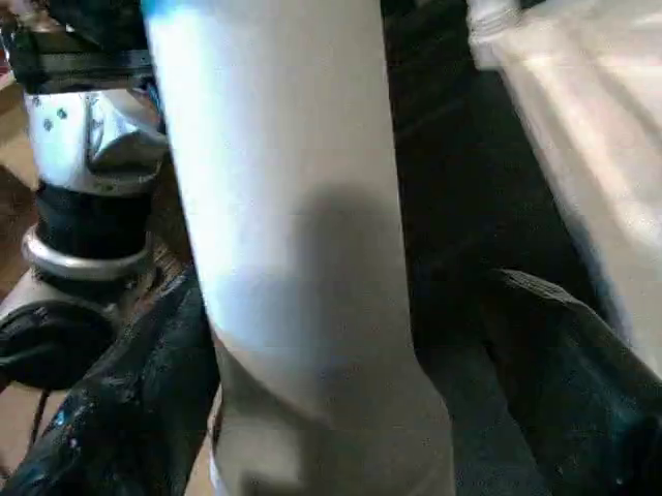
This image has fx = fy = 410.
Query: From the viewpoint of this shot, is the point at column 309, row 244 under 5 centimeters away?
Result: no
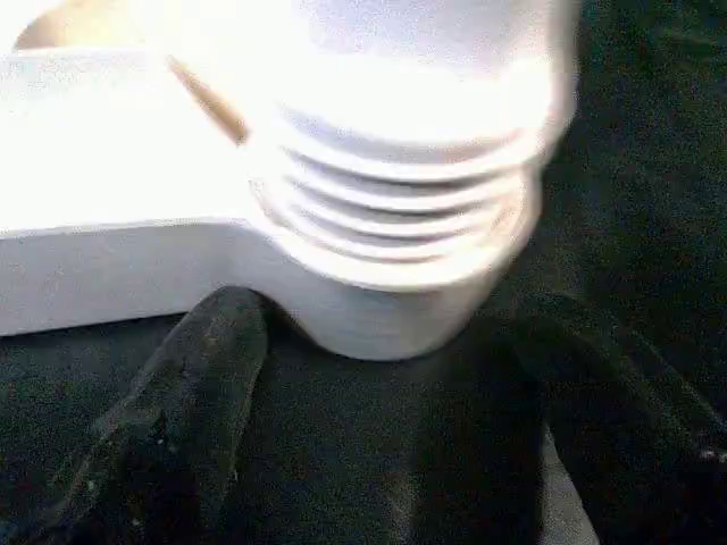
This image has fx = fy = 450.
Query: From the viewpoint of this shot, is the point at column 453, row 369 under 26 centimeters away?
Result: yes
